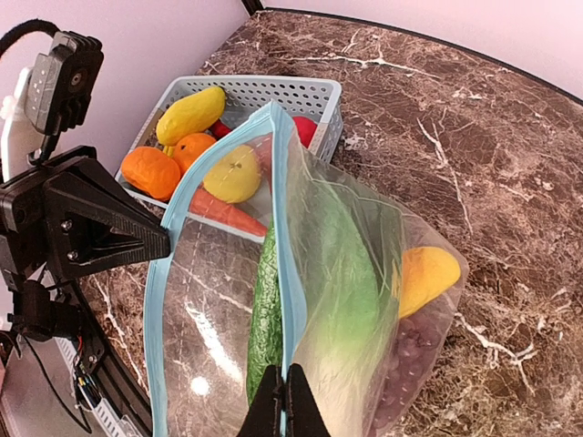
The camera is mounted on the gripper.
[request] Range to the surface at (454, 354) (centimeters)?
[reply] approx. 26.9 centimeters
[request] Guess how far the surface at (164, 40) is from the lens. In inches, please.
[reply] approx. 21.4 inches
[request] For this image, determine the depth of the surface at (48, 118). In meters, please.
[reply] approx. 0.123 meters
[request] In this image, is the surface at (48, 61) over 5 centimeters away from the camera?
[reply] yep
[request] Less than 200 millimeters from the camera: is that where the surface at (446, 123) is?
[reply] nope
